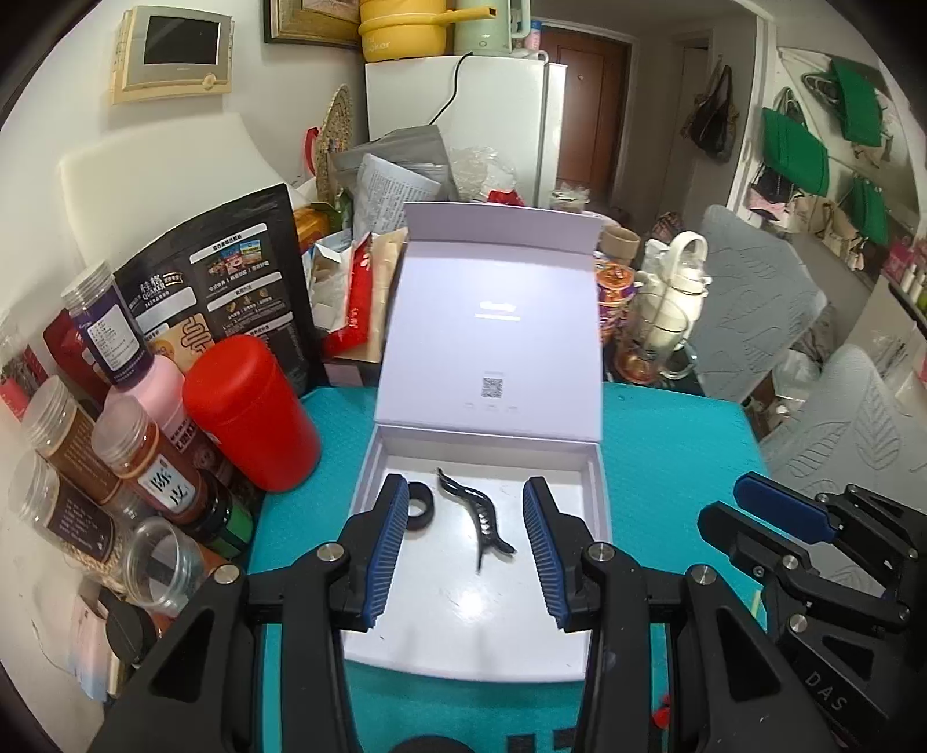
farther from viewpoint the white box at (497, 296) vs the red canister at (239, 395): the white box
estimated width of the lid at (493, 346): 22.1 cm
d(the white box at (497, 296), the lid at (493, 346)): 5.9 cm
